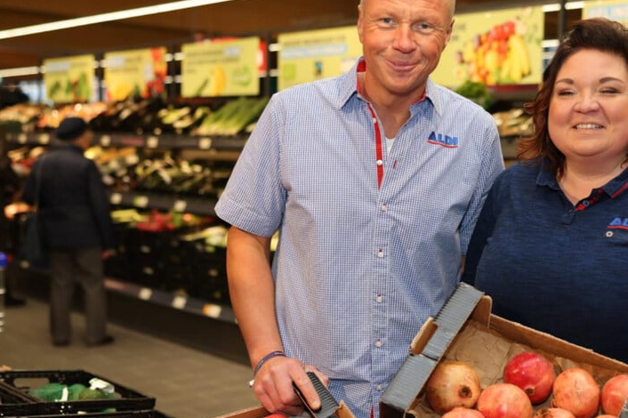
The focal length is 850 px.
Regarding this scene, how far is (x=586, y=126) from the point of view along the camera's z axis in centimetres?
171

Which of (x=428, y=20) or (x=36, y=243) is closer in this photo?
(x=428, y=20)

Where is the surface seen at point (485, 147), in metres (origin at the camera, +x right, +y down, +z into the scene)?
(0.42, -0.15, 2.07)

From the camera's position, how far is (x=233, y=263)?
2079 millimetres

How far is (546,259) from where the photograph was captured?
1724mm

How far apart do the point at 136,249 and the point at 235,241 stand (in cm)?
526

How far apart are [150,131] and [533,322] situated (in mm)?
5849

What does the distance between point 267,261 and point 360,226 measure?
29 cm

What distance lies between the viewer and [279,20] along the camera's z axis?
451 inches

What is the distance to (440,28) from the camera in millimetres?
1864

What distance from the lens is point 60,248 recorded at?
665 cm

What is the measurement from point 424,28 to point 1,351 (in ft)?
18.0

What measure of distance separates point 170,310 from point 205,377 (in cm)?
121

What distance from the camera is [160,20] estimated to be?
14326 mm

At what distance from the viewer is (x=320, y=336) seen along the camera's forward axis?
197 cm

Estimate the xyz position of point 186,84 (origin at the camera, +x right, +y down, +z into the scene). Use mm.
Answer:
(-1108, -1077, 7381)

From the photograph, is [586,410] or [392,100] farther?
[392,100]

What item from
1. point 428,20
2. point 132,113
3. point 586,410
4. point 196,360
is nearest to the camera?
point 586,410

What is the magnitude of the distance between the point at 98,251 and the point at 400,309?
5.19 meters

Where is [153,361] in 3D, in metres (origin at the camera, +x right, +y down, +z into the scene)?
(-1.18, 1.12, 6.24)

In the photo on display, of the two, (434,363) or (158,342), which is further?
(158,342)

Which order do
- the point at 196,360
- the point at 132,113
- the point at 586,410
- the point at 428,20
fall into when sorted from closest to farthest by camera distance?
the point at 586,410
the point at 428,20
the point at 196,360
the point at 132,113

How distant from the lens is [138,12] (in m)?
8.86
